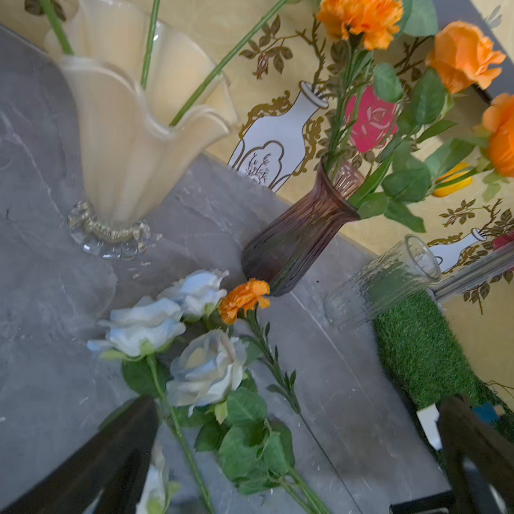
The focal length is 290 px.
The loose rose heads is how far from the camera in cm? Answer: 26.4 centimeters
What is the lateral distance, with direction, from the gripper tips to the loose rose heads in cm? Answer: 7.9 centimeters left
